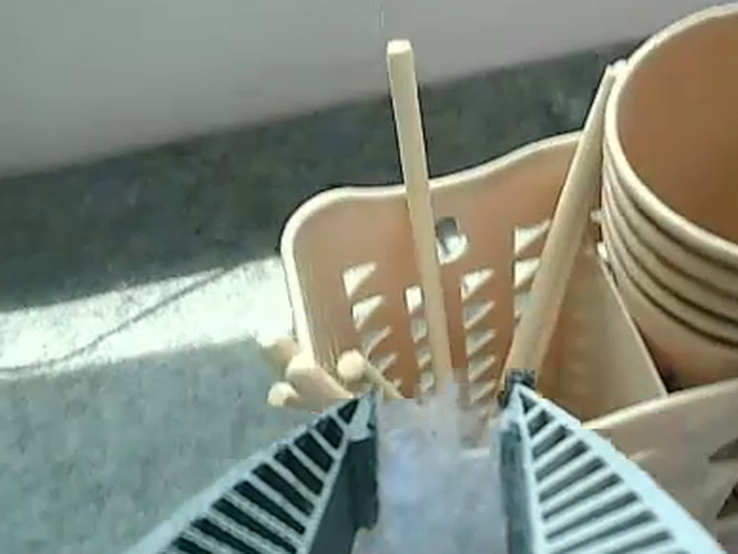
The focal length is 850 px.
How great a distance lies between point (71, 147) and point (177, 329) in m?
0.143

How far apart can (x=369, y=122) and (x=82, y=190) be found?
157 millimetres

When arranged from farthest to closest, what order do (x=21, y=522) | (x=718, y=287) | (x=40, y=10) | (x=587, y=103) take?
(x=587, y=103) → (x=40, y=10) → (x=21, y=522) → (x=718, y=287)

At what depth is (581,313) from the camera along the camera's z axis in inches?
8.13

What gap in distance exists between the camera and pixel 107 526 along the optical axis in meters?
0.340

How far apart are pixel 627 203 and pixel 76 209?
35.5cm

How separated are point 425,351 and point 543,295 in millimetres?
65

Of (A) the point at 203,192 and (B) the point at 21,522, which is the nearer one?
(B) the point at 21,522

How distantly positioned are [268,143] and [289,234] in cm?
27.7

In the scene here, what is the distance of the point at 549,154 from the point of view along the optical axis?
0.688 feet

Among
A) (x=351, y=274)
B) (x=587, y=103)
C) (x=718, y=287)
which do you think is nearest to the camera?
(x=718, y=287)

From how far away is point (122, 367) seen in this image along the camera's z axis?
38.7cm

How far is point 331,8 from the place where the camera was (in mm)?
435

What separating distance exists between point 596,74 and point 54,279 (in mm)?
302

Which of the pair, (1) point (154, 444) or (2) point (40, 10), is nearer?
(1) point (154, 444)

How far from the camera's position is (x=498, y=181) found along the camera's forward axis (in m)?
0.213

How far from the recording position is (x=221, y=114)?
0.475 m

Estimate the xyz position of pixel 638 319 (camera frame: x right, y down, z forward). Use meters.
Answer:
(0.059, 0.009, 0.185)

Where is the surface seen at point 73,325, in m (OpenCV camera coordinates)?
(-0.137, 0.022, 0.407)

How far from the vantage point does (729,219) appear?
0.728 ft

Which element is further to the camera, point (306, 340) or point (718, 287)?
point (306, 340)

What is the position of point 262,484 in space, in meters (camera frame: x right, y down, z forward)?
(-0.014, 0.027, 0.112)

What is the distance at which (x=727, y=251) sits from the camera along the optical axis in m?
0.149
